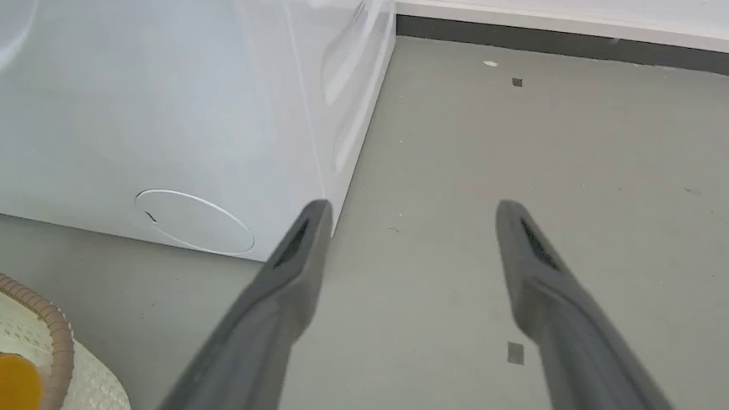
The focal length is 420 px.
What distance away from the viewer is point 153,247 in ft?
1.672

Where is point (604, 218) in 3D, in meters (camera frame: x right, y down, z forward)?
(0.308, 0.018, 0.504)

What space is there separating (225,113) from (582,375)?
26.1 cm

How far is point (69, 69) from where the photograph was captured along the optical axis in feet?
0.908

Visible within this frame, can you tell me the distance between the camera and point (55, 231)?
52.6 cm

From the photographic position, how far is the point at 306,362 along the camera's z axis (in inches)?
16.66

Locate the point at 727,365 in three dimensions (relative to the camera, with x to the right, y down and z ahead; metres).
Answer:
(0.372, 0.167, 0.388)

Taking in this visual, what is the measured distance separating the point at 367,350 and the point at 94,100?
317 mm

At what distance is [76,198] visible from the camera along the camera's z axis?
0.431 meters

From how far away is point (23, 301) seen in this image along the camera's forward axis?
311mm

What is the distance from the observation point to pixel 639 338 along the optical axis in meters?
0.414

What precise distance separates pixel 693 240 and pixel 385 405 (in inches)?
16.64

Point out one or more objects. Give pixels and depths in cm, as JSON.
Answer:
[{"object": "washing machine", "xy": [121, 59], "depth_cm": 25.9}]

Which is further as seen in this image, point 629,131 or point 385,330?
point 629,131

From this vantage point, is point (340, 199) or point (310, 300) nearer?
point (310, 300)

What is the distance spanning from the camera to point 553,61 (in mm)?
693

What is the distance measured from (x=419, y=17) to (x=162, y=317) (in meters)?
0.606

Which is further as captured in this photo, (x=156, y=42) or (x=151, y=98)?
(x=151, y=98)
